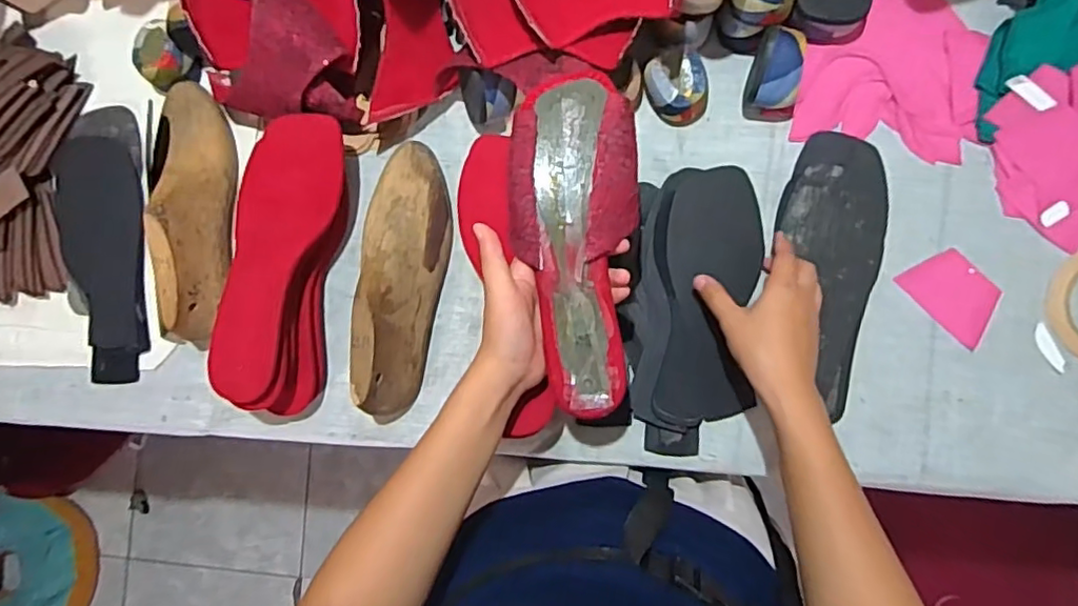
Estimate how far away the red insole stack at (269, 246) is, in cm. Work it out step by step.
Edge pixels: (302, 113), (260, 411)
Actual size: about 26.5 cm
Apparent size = sqrt((302 - 260)^2 + (411 - 113)^2) = 301 px
Focal length: about 630 px
Depth = focal length * actual size / apparent size = 630 * 26.5 / 301 = 55.5 cm
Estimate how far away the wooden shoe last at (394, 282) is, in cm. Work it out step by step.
Edge pixels: (423, 144), (376, 421)
Actual size: about 24.5 cm
Apparent size = sqrt((423 - 376)^2 + (421 - 144)^2) = 281 px
Depth = focal length * actual size / apparent size = 630 * 24.5 / 281 = 54.9 cm
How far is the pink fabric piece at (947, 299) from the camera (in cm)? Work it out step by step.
Edge pixels: (899, 274), (978, 346)
Actual size: about 8.9 cm
Apparent size = sqrt((978 - 899)^2 + (346 - 274)^2) = 107 px
Depth = focal length * actual size / apparent size = 630 * 8.9 / 107 = 52.4 cm
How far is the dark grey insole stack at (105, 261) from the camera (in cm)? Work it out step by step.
Edge pixels: (95, 108), (107, 384)
Actual size: about 26.8 cm
Apparent size = sqrt((107 - 95)^2 + (384 - 108)^2) = 276 px
Depth = focal length * actual size / apparent size = 630 * 26.8 / 276 = 61.2 cm
